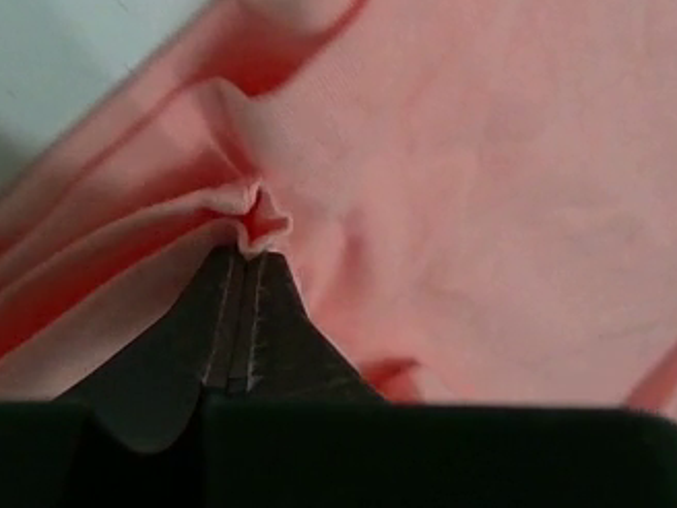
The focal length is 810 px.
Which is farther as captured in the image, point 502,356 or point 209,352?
point 502,356

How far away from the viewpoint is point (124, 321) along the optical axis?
0.15 metres

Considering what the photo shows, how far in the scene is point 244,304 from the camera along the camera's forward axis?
0.11m

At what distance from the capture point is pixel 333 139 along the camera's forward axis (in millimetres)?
158

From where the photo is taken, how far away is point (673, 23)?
222 mm

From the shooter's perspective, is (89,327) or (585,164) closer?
(89,327)

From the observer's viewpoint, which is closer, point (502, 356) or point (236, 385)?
point (236, 385)

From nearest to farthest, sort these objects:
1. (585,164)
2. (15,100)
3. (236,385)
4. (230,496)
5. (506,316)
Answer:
(230,496), (236,385), (15,100), (585,164), (506,316)

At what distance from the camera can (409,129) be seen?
0.574ft

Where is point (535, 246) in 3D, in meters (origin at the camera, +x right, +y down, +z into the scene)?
(0.060, -0.003, 0.255)

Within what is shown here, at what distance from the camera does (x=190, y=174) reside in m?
0.14

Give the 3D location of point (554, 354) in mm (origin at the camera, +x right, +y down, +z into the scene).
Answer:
(84, 39, 331)

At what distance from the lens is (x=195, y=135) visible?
0.14 metres

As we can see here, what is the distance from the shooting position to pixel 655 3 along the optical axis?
0.21m

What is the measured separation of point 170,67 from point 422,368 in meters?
0.15

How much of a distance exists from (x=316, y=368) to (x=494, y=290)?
172 mm

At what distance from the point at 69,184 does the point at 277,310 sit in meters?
0.04

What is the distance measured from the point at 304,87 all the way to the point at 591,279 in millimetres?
193

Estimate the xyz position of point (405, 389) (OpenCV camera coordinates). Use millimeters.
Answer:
(20, 40, 252)

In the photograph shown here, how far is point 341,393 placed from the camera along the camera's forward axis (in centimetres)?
8.3

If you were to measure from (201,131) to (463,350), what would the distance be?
0.16 m

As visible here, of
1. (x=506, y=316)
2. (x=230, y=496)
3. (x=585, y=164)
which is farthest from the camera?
(x=506, y=316)
